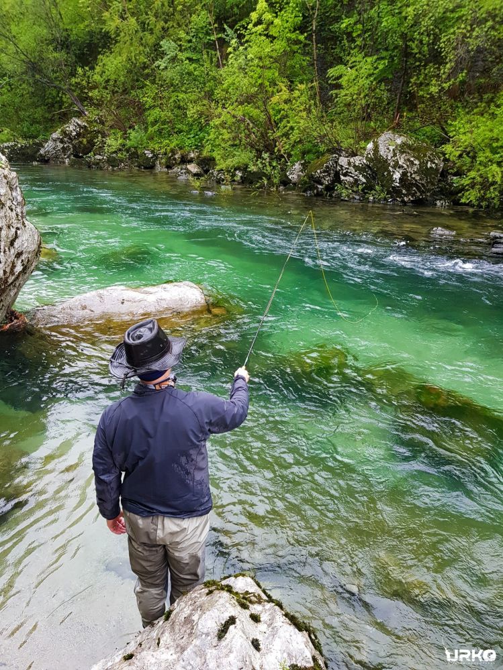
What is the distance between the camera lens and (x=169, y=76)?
79.1ft

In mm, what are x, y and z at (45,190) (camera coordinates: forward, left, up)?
(18781, 9701, 6825)

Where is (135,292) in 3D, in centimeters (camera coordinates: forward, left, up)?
(753, 218, 80)

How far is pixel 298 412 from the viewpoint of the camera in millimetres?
5047

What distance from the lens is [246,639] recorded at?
1.85 meters

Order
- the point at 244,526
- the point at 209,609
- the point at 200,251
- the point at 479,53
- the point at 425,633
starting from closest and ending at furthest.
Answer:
the point at 209,609 → the point at 425,633 → the point at 244,526 → the point at 200,251 → the point at 479,53

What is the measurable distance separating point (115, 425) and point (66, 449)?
2.65 m

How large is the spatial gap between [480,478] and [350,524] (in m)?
1.56

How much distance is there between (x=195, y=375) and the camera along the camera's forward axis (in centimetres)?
578

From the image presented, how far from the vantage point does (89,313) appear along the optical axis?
7.11 m

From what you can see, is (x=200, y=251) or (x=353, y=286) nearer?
(x=353, y=286)

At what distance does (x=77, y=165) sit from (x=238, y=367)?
27002mm

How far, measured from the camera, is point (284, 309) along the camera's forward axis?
8141mm

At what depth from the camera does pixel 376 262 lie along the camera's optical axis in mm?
10445

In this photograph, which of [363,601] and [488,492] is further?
[488,492]

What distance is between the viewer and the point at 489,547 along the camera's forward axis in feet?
11.1

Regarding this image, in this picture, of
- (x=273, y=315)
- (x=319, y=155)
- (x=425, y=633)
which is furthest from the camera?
(x=319, y=155)

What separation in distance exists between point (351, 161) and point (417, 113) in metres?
3.64

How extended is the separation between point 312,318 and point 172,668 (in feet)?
21.1

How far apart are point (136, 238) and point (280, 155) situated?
11.0 metres

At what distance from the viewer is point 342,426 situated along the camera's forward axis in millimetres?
4801

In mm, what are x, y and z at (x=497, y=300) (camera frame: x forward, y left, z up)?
(8398, -5186, 735)

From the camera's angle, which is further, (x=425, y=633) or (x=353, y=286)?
(x=353, y=286)
